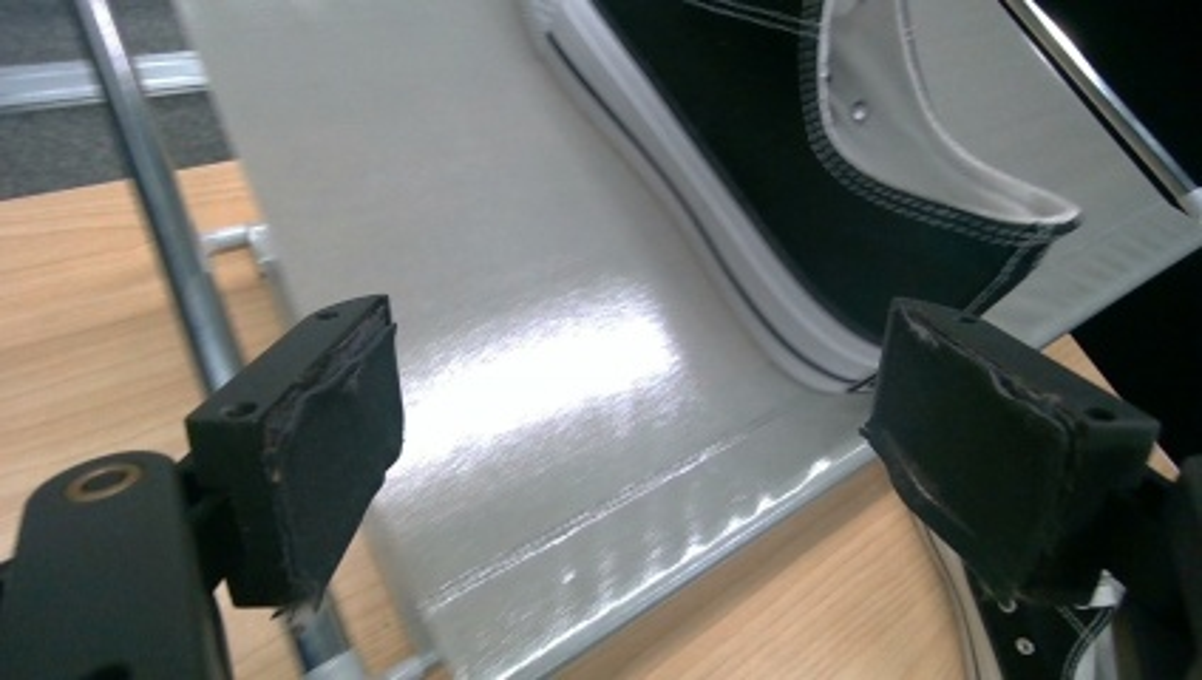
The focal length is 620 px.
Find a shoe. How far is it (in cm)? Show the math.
Pixel: (752, 97)
Edge pixels: (677, 214), (912, 36)
Size in the image = √((912 - 677)² + (214 - 36)²) = 295 px
Real size ≈ 9.0 cm
Distance = focal length × real size / size in the image = 620 × 9.0 / 295 = 18.9 cm
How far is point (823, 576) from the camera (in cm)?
38.9
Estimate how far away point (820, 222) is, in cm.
17.3
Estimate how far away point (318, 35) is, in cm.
20.3
